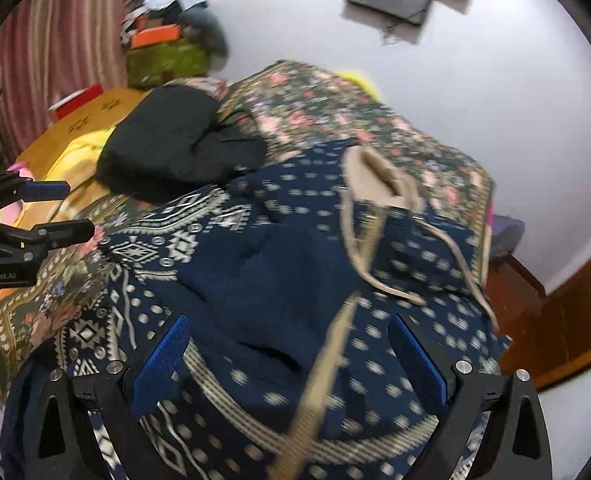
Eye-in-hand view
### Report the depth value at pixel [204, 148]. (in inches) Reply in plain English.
The camera is separated from pixel [204, 148] by 14.6 inches.

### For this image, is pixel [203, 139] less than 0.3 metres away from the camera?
no

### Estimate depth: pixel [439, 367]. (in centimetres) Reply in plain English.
From the viewpoint of this photo, pixel [439, 367] is 6.5 centimetres away.

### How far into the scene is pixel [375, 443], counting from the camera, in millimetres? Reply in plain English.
Pixel [375, 443] has a depth from the camera of 117 millimetres.

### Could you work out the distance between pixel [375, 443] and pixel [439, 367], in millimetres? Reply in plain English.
The straight-line distance between pixel [375, 443] and pixel [439, 367] is 109 millimetres.

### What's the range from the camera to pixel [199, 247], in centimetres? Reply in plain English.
Pixel [199, 247] lies at roughly 24.3 centimetres from the camera.

